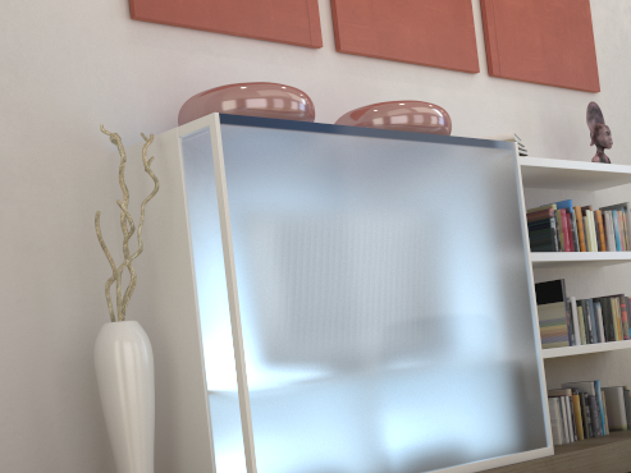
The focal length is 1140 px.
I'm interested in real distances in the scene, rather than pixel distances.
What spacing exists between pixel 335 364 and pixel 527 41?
291 cm

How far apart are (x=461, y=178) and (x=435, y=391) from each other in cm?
92

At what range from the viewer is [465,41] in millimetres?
5955

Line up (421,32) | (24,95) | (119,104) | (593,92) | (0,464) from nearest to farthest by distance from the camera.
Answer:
(0,464) → (24,95) → (119,104) → (421,32) → (593,92)

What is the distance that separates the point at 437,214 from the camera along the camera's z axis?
4618mm

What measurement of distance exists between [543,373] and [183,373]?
1701 millimetres

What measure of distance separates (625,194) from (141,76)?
341 centimetres

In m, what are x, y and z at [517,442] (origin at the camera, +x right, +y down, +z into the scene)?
(0.86, 0.87, 4.73)

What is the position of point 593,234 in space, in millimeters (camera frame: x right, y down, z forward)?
(1441, -10, 5848)

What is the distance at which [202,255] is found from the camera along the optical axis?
400cm

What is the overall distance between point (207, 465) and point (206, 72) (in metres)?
1.72

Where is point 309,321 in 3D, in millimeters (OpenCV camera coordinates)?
(-23, 306, 4066)

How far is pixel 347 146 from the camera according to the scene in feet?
14.2

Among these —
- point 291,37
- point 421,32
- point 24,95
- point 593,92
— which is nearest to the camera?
point 24,95

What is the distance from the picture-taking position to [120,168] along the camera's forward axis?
407 centimetres

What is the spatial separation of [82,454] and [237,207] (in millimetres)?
1087

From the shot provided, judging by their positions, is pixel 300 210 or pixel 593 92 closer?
pixel 300 210

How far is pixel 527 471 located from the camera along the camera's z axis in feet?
15.4

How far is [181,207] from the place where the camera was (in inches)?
161

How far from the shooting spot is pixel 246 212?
13.0 ft

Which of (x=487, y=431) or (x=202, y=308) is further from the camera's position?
(x=487, y=431)

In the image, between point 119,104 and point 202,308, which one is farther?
point 119,104

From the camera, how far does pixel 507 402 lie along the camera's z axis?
473 centimetres
